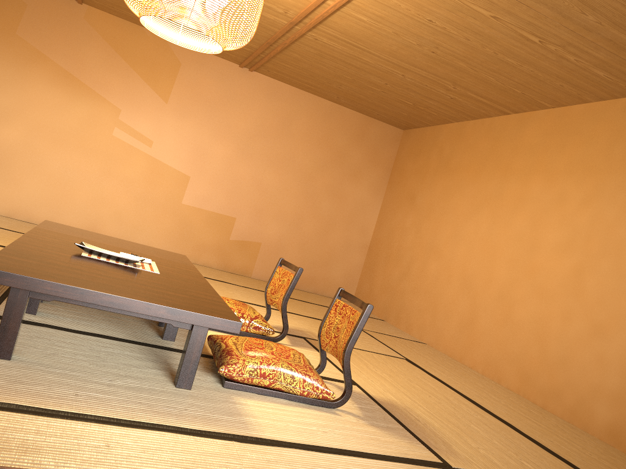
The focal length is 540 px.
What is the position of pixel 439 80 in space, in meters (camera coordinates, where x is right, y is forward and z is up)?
(1.18, 5.08, 1.55)

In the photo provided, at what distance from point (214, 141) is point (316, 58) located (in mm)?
1806

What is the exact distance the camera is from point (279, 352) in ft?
9.11

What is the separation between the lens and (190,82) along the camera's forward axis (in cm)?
646

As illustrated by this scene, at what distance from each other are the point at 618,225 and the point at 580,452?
5.65 ft

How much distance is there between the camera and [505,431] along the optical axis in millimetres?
3180

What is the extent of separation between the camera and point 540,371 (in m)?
4.30

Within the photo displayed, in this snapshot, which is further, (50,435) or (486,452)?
(486,452)

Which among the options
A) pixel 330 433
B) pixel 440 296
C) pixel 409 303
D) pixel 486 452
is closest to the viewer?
pixel 330 433

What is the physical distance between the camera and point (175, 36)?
11.3ft

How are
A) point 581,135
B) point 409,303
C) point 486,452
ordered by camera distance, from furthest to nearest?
point 409,303 > point 581,135 > point 486,452

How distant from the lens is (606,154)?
4.26 m

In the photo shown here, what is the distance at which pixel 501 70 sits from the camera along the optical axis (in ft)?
14.5

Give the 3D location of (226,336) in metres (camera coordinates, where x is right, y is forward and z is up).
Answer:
(-0.46, 2.87, -0.49)

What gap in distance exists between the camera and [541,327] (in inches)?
173

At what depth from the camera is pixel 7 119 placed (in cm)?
587

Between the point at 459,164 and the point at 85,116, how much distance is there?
13.9ft

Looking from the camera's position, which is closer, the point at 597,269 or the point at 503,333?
the point at 597,269

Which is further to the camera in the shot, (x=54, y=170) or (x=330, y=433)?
(x=54, y=170)

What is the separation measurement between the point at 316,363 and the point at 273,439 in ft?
4.66

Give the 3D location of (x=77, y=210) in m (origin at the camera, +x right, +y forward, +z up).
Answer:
(-2.70, 6.22, 0.39)

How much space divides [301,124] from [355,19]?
9.09 feet

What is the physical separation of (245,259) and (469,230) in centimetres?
286
